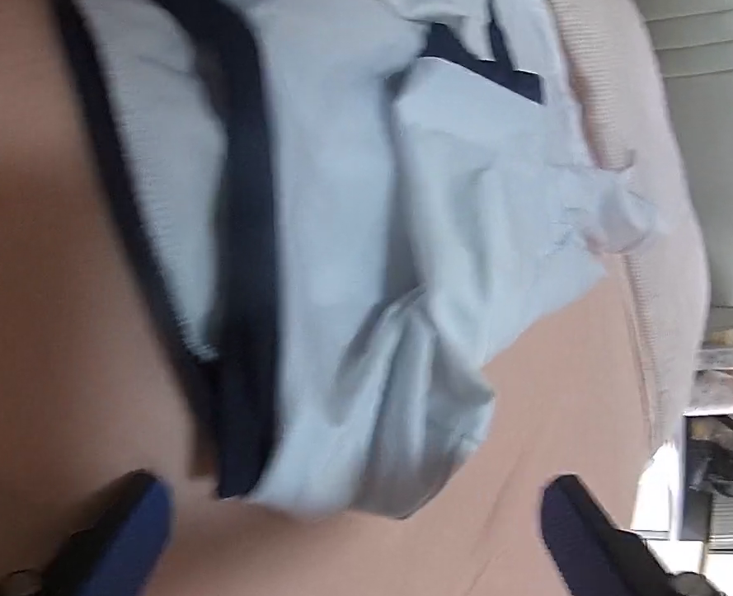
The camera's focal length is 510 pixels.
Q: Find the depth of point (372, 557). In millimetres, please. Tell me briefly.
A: The picture puts point (372, 557) at a depth of 164 mm.
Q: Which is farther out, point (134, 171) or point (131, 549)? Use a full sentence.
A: Between point (134, 171) and point (131, 549), the greater distance from the camera belongs to point (134, 171).
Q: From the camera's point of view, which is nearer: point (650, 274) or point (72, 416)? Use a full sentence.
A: Between point (72, 416) and point (650, 274), the nearer to the camera turns out to be point (72, 416).
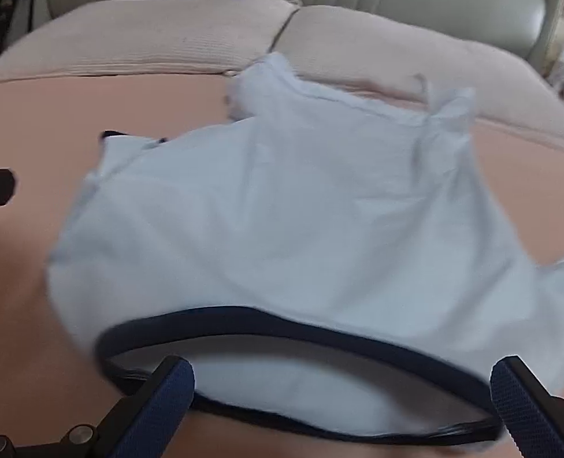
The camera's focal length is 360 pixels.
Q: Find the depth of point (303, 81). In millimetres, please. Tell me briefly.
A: The picture puts point (303, 81) at a depth of 470 mm.
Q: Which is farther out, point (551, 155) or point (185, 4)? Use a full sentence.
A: Between point (551, 155) and point (185, 4), the greater distance from the camera belongs to point (185, 4).
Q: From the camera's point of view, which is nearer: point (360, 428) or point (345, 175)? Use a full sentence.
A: Between point (345, 175) and point (360, 428), the nearer to the camera turns out to be point (360, 428).
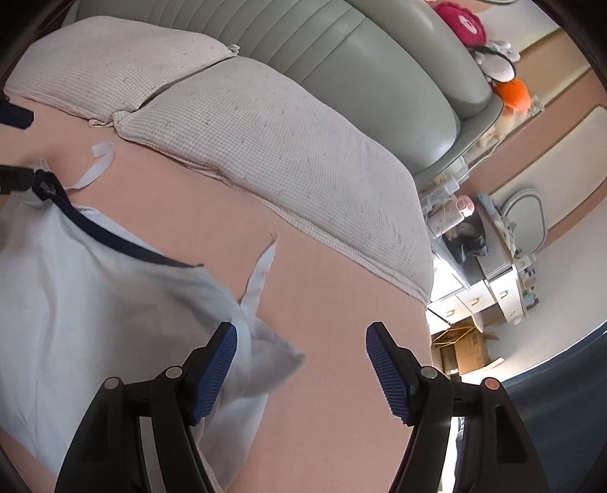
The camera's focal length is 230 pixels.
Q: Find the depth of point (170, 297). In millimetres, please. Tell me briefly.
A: The picture puts point (170, 297) at a depth of 165 mm.
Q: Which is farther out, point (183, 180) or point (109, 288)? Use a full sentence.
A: Between point (183, 180) and point (109, 288), the greater distance from the camera belongs to point (183, 180).
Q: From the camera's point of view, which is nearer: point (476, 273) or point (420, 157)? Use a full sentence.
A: Between point (420, 157) and point (476, 273), the nearer to the camera turns out to be point (420, 157).
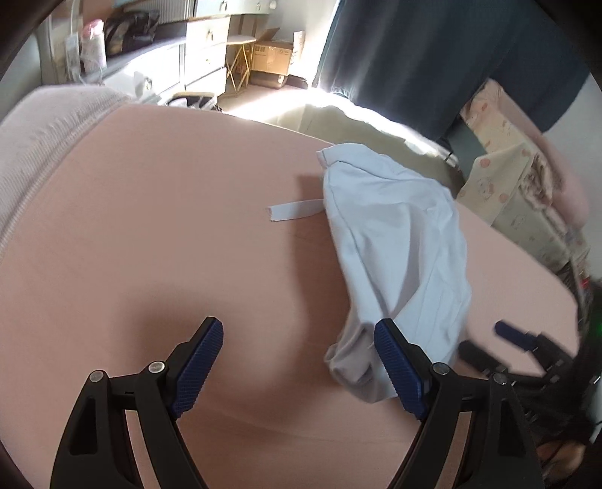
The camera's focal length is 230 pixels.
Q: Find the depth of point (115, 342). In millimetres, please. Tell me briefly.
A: The picture puts point (115, 342) at a depth of 135 mm.
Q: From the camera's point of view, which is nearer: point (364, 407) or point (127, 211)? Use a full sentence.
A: Between point (127, 211) and point (364, 407), the nearer to the camera turns out to be point (364, 407).
